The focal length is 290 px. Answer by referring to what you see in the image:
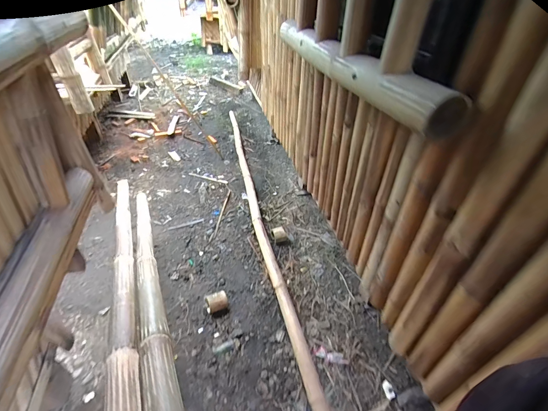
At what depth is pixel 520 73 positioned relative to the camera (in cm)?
34.3

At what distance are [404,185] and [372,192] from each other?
13.1cm

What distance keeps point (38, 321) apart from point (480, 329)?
0.853m

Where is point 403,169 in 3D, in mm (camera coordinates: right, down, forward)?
(268, -75, 593)

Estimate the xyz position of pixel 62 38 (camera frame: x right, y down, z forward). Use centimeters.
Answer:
(-50.9, -40.3, 69.0)

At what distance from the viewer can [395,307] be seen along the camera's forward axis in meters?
0.692

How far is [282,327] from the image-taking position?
147.8 centimetres

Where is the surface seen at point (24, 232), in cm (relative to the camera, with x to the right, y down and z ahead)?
(-56.3, 6.1, 64.6)

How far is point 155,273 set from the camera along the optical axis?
0.863 metres

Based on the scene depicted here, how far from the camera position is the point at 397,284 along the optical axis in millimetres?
665

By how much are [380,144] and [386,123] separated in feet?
0.183

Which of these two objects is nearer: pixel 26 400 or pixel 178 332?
pixel 26 400

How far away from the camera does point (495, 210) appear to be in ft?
1.322

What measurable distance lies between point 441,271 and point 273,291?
120.3cm

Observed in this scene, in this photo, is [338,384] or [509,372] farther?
[338,384]

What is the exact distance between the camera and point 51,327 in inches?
40.93

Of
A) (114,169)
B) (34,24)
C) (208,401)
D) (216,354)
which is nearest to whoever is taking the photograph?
(34,24)

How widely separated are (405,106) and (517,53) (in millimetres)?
134

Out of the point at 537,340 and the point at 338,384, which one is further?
the point at 338,384

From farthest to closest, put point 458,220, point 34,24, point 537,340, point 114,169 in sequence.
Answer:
point 114,169 > point 34,24 > point 458,220 > point 537,340

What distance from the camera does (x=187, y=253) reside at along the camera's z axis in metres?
1.808

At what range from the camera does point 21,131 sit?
602mm

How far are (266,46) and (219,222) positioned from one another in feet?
3.834
